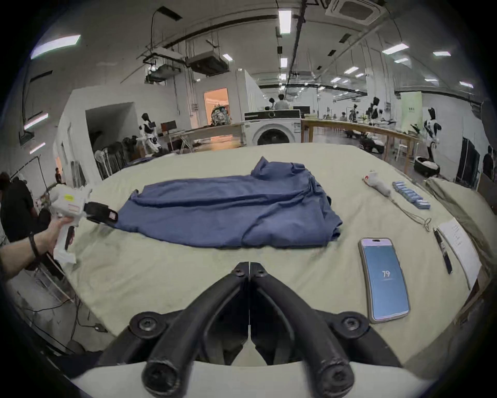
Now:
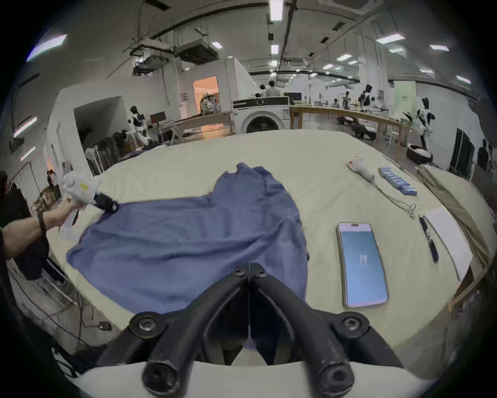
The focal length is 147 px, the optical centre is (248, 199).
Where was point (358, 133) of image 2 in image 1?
[367, 147]
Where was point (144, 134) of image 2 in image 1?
[154, 142]
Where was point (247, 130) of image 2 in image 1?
[258, 143]
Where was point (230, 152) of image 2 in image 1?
[244, 163]
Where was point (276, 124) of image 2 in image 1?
[286, 137]
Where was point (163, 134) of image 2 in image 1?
[173, 143]
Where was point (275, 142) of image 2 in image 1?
[289, 155]
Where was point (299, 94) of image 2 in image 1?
[307, 107]
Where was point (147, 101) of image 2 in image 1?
[158, 109]
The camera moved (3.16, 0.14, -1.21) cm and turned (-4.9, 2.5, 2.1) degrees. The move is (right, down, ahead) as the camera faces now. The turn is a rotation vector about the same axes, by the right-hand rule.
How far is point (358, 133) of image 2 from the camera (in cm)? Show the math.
Match in image 1: (367, 147)
Lens distortion: too large to triangulate
Depth ≈ 292.8 cm
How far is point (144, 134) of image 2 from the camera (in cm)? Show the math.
Match in image 1: (154, 142)
Lens distortion: too large to triangulate
Depth ≈ 313.7 cm
